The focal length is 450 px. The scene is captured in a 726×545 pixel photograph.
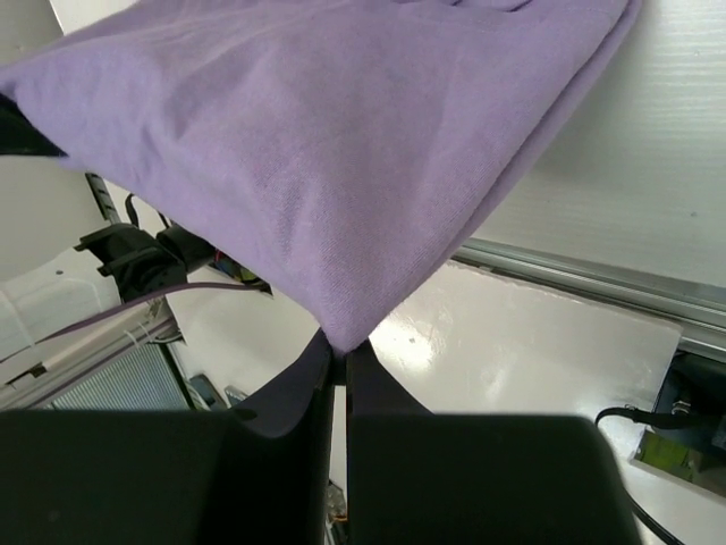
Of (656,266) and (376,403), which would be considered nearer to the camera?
(376,403)

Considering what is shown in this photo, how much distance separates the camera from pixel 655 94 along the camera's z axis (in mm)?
221

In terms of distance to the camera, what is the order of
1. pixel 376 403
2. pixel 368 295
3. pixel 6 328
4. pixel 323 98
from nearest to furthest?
pixel 376 403, pixel 368 295, pixel 323 98, pixel 6 328

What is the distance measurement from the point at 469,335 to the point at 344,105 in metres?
0.252

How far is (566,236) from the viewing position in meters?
0.287

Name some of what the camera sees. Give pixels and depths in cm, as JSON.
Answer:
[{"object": "lavender t-shirt", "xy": [340, 159], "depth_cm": 15.8}]

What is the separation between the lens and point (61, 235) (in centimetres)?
76.0

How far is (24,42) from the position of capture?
0.646 m

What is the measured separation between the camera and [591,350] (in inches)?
12.25

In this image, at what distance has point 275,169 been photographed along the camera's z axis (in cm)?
15.5

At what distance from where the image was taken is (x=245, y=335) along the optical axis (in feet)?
2.242

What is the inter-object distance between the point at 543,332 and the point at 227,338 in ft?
1.806

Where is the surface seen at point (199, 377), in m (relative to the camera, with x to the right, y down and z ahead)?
(-0.344, 0.205, 0.927)

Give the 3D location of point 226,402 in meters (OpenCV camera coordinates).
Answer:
(-0.284, 0.255, 0.919)

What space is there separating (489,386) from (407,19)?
296mm

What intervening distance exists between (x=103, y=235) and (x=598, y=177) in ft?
1.583

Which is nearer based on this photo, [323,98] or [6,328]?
[323,98]

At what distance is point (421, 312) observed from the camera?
0.403 metres
